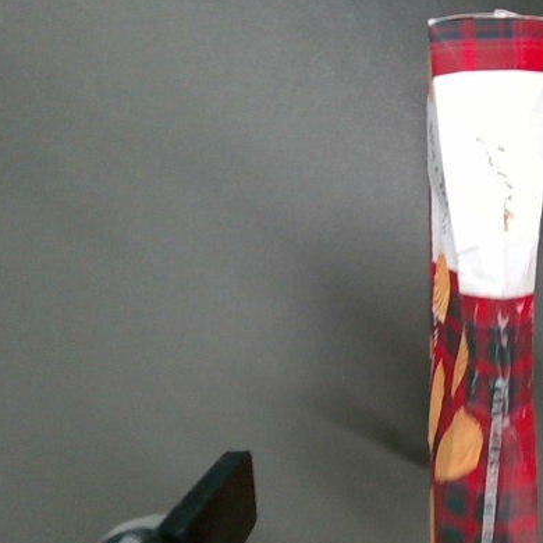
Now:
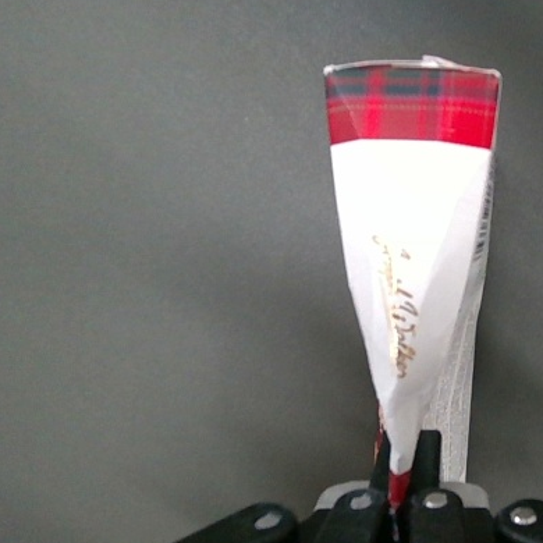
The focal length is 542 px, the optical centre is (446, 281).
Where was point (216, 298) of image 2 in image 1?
[291, 222]
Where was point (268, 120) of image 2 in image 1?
[330, 75]
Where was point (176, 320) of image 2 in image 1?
[259, 241]
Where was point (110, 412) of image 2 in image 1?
[208, 316]
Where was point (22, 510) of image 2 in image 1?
[144, 393]
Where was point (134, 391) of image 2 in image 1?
[227, 299]
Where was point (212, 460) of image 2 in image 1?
[289, 354]
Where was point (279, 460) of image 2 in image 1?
[343, 353]
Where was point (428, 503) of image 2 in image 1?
on the gripper
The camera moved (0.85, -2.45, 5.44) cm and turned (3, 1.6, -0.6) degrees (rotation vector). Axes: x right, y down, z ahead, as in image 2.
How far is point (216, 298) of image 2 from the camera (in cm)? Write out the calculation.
Same point in image 1: (291, 222)
Lens distortion: small
With the camera's turn undone = (291, 222) rotated by (-3, -1.6, 0.6) degrees = (276, 249)
Disparity in x = 276 - 216 = 60 px
Pixels from centre = 276 - 446 = -170 px
Depth = (focal length * move right - pixels from centre * move ahead) / disparity = (542 * 0.85 - (-170) * 5.44) / 60 = (460.7 - (-924.8)) / 60 = 1385.5 / 60 = 23.1 cm
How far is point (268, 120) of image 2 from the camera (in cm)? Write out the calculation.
Same point in image 1: (330, 75)
Lens distortion: small
With the camera's turn undone = (330, 75) rotated by (-3, -1.6, 0.6) degrees = (318, 104)
Disparity in x = 318 - 268 = 50 px
Pixels from centre = 318 - 446 = -128 px
Depth = (focal length * move right - pixels from centre * move ahead) / disparity = (542 * 0.85 - (-128) * 5.44) / 50 = (460.7 - (-696.32)) / 50 = 1157.02 / 50 = 23.1 cm
